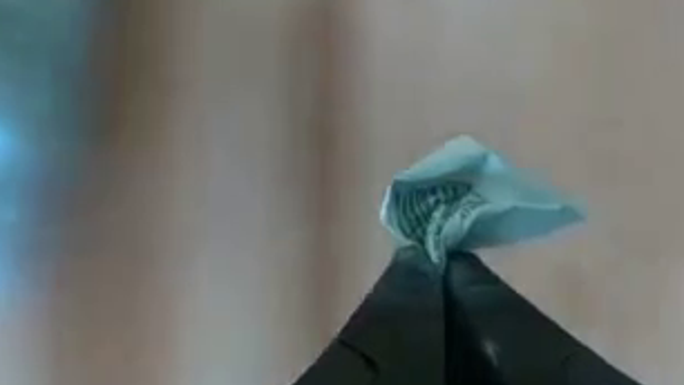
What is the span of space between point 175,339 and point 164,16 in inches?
3.11

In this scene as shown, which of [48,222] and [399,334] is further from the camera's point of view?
[48,222]

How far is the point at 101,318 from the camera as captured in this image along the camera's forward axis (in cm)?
18.2

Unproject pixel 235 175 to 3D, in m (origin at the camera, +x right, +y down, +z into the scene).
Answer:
(-0.026, -0.004, 0.178)

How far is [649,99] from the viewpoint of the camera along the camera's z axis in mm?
164

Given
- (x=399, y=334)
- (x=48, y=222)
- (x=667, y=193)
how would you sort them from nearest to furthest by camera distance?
(x=399, y=334)
(x=667, y=193)
(x=48, y=222)

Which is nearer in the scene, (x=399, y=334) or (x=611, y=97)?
(x=399, y=334)

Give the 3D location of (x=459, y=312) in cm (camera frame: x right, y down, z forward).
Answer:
(1.4, 1.4, 8.5)

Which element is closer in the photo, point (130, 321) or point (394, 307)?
point (394, 307)

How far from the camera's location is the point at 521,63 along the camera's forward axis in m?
0.168

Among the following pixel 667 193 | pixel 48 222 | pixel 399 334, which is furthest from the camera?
pixel 48 222

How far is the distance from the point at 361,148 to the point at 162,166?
0.162 feet

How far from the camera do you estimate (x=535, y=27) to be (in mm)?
167

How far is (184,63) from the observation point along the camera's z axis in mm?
179

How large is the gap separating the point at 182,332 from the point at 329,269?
39 millimetres

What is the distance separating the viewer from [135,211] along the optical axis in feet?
0.594

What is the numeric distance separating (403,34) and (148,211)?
7.6 centimetres

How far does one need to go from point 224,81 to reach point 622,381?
131mm

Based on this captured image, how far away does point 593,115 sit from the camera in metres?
0.166

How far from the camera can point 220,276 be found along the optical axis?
178 mm

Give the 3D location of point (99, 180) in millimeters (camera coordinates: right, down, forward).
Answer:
(-60, -3, 182)

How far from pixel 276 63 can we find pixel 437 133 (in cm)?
4.2

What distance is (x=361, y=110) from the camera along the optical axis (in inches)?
6.82
